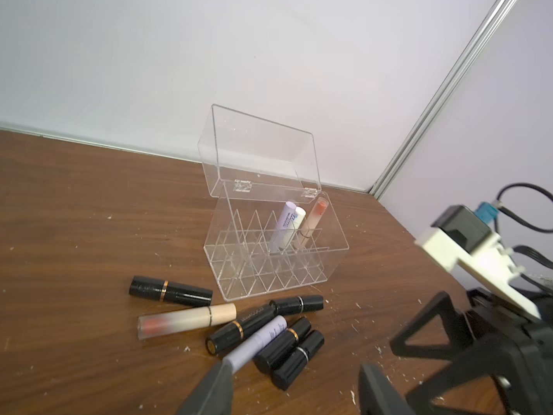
To line up with the white tube at (241,355), the gripper must shift left.
From the end effector fingertips to the cream-white tube at (186,320) it is 7.8 in.
The approach depth from the fingertips to the white tube at (241,355) is about 4.3 in.
